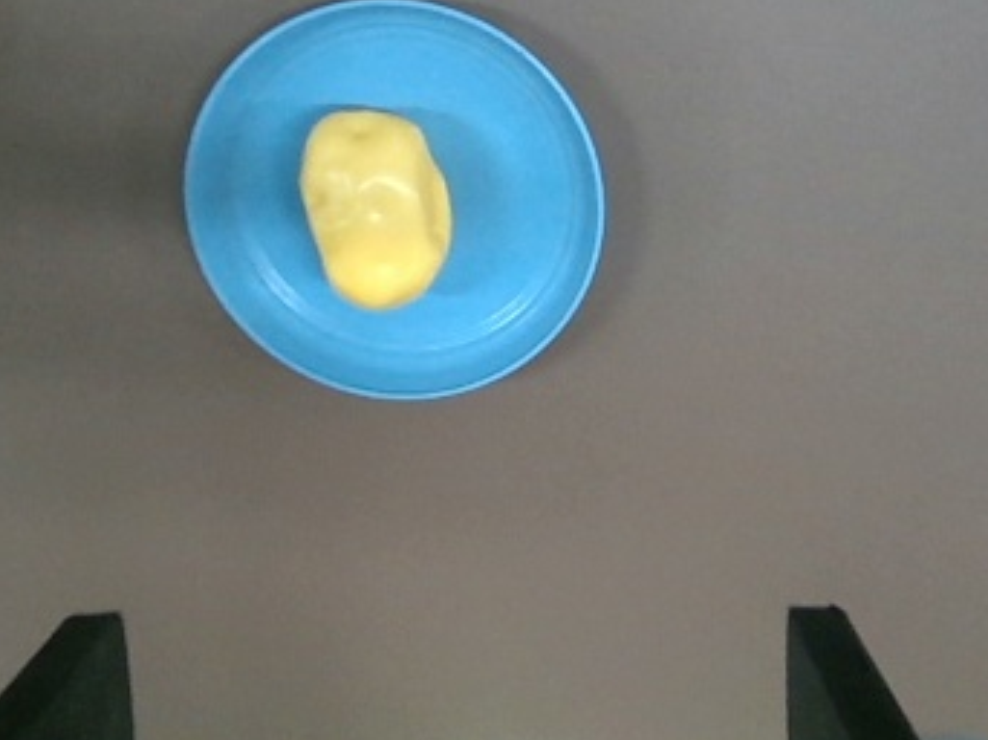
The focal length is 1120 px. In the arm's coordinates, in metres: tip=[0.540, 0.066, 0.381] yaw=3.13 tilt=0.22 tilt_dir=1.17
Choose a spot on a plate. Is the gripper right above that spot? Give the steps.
Plate: pixel (509, 137)
Spot straight below the gripper: (566, 100)
Gap right in the image ≈ -0.027 m
Gap up in the image ≈ -0.020 m
Image right, in the arm's axes = (cos(yaw), sin(yaw)) = (cos(3.13), sin(3.13)) = (-1.000, 0.012)
Image up, in the arm's axes = (-sin(yaw), cos(yaw)) = (-0.012, -1.000)
Move = gap right × image right + gap up × image up = -0.027 × (-1.000, 0.012) + (-0.020) × (-0.012, -1.000) = (0.027, 0.020) m
Target = tip + move = (0.540, 0.066) + (0.027, 0.020) = (0.567, 0.086) m
Distance to move = √(0.027² + 0.020²) = 0.034 m
Lined up (within 0.02 m)? 0.034 ≥ 0.02, so no
